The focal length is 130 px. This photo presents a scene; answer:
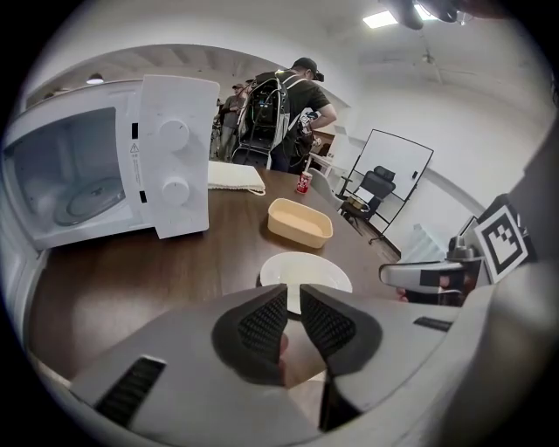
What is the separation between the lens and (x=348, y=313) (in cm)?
5.6

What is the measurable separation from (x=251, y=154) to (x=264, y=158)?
0.089 meters

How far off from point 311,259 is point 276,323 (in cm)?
18.3

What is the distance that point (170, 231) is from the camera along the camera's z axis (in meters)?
0.183

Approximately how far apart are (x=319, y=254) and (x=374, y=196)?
5.954 feet

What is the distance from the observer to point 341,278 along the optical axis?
241 millimetres

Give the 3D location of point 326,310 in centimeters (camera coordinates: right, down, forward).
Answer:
(2.5, 5.4, 6.9)

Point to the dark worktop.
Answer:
(130, 280)

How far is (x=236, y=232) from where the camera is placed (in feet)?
0.897

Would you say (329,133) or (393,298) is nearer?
(393,298)

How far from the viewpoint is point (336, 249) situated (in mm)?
339

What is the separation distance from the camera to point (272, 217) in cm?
29.2

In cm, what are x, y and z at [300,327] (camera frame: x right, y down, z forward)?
(2.3, 15.6, 16.2)

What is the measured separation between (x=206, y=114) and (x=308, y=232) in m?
0.271

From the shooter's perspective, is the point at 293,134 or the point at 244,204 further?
the point at 293,134

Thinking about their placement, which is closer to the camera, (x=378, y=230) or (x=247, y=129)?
(x=247, y=129)

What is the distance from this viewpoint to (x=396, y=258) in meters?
1.695

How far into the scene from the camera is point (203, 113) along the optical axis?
0.115m
